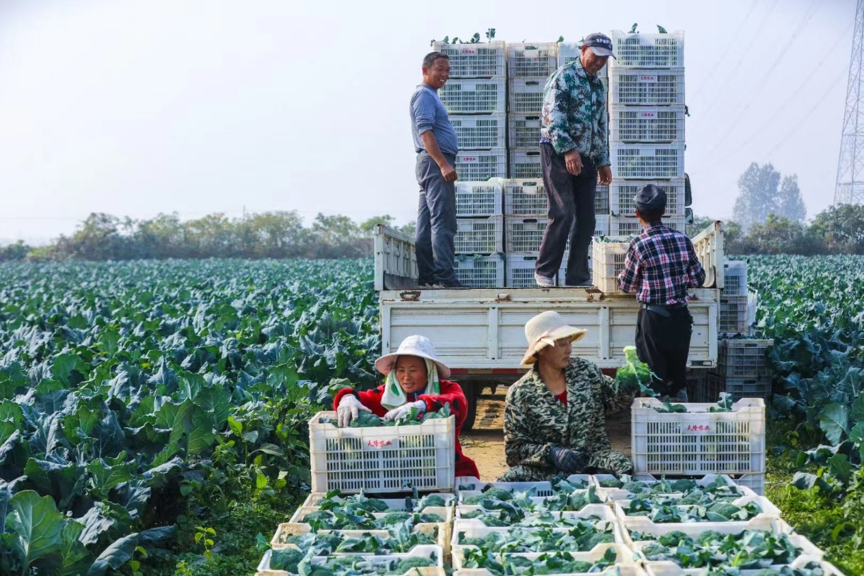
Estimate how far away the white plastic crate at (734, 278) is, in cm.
1038.3
